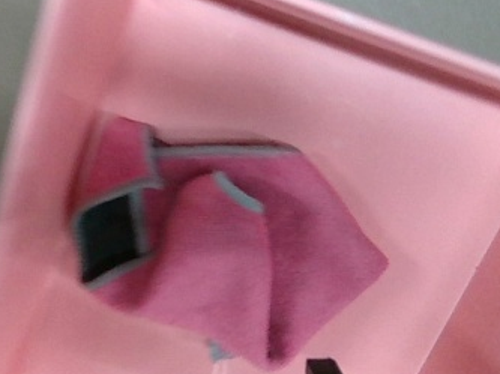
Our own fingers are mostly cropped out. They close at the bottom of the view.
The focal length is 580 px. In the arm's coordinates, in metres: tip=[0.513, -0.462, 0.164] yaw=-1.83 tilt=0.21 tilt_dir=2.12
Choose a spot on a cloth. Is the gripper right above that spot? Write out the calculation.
Cloth: at (231, 245)
Spot straight below the gripper: (188, 216)
Gap right in the image ≈ 0.021 m
Gap up in the image ≈ -0.013 m
Image right, in the arm's axes = (cos(yaw), sin(yaw)) = (cos(-1.83), sin(-1.83)) = (-0.256, -0.967)
Image up, in the arm's axes = (-sin(yaw), cos(yaw)) = (0.967, -0.256)
Move = gap right × image right + gap up × image up = 0.021 × (-0.256, -0.967) + (-0.013) × (0.967, -0.256) = (-0.018, -0.017) m
Target = tip + move = (0.513, -0.462) + (-0.018, -0.017) = (0.495, -0.479) m
Distance to move = √((-0.018)² + (-0.017)²) = 0.025 m
Lined up (within 0.02 m)? 0.025 ≥ 0.02, so no
